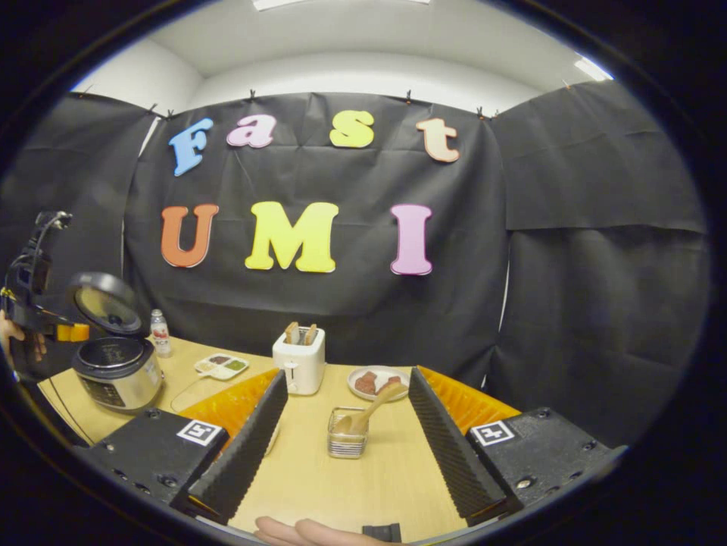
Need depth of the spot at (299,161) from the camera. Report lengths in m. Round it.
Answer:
Roughly 0.92 m from the viewpoint.
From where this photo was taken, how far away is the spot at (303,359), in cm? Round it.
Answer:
It's 58 cm away.
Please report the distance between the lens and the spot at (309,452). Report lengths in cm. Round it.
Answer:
36 cm, roughly.
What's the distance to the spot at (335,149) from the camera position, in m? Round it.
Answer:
About 0.93 m.
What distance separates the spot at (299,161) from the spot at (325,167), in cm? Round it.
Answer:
12 cm
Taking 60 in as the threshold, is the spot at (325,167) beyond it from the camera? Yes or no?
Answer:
no
